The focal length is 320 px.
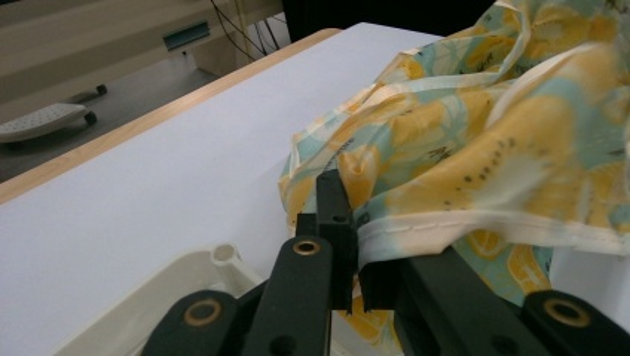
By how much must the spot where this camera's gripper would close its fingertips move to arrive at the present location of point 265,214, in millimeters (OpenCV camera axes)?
(-51, 22, 153)

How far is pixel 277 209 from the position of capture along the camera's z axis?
10.52 inches

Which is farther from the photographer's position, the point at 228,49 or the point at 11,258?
the point at 228,49

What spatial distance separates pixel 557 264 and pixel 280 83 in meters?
0.355

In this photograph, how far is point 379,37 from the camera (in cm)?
51.7

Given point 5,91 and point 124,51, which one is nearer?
point 5,91

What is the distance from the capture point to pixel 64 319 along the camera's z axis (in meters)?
0.214

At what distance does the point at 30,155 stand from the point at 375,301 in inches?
73.99

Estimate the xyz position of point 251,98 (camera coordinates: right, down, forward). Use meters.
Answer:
(-0.081, -0.102, 0.411)

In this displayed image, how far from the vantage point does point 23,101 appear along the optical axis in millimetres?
1101

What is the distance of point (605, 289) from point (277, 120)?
30.8 centimetres

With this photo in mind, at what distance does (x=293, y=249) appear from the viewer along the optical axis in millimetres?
70

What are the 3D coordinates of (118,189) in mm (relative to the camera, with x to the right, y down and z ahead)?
(-189, 11, 308)

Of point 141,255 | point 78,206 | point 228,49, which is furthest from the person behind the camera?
point 228,49

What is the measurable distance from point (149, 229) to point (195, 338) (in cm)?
24.6

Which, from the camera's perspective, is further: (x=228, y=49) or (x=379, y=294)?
(x=228, y=49)

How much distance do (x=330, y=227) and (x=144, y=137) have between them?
0.359m

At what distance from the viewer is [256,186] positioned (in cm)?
29.1

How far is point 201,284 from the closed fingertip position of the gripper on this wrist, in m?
0.145

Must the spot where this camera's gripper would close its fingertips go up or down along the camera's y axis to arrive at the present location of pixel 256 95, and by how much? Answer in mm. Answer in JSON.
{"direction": "up", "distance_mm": 114}

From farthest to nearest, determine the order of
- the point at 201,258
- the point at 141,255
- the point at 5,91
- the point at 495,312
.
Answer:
the point at 5,91 > the point at 141,255 > the point at 201,258 > the point at 495,312

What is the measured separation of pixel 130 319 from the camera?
186 mm

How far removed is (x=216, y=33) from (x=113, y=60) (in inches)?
17.10

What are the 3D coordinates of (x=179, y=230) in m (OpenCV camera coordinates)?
(-0.111, 0.043, 0.262)

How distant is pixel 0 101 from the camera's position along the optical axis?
1.061 m

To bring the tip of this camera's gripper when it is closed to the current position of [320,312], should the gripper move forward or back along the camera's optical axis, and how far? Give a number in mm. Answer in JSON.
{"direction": "back", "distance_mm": 60}

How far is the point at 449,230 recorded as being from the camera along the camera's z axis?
0.072 meters
